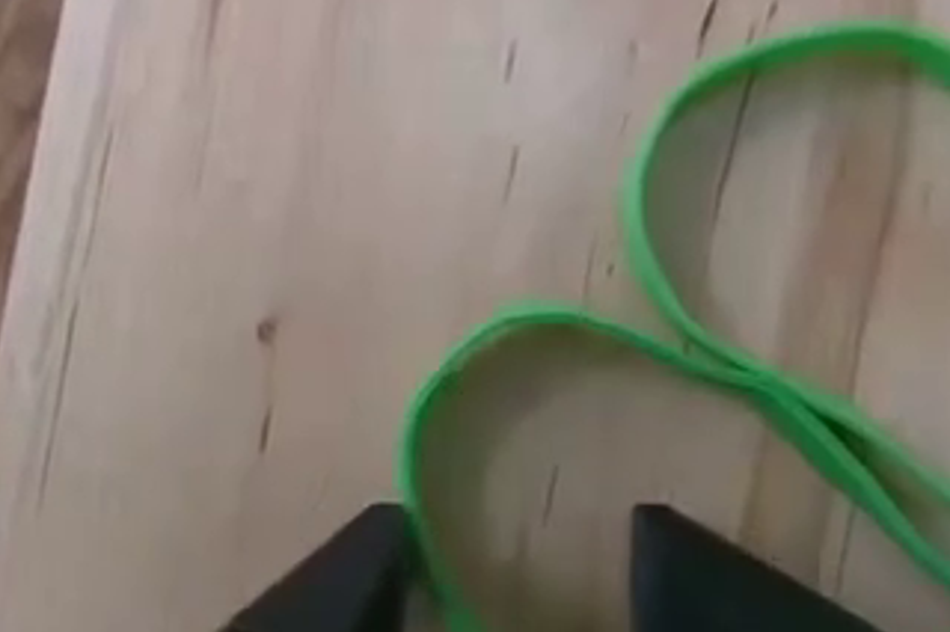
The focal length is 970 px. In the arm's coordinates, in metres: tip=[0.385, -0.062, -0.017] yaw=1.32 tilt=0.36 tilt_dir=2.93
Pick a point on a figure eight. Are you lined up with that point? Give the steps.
Figure eight: at (829, 357)
Where the gripper would land: (534, 558)
Error right in the picture ~ 0.031 m
Error up in the picture ~ 0.022 m
Picture right, in the arm's axes = (cos(yaw), sin(yaw)) = (cos(1.32), sin(1.32)) = (0.248, 0.969)
Picture up, in the arm's axes = (-sin(yaw), cos(yaw)) = (-0.969, 0.248)
Move = error right * picture right + error up * picture up = 0.031 * (0.248, 0.969) + 0.022 * (-0.969, 0.248) = (-0.014, 0.035) m
New position = tip + move = (0.385, -0.062) + (-0.014, 0.035) = (0.371, -0.027) m
Distance to move = sqrt((-0.014)**2 + 0.035**2) = 0.038 m
Lined up (within 0.02 m)? 0.038 >= 0.02, so no
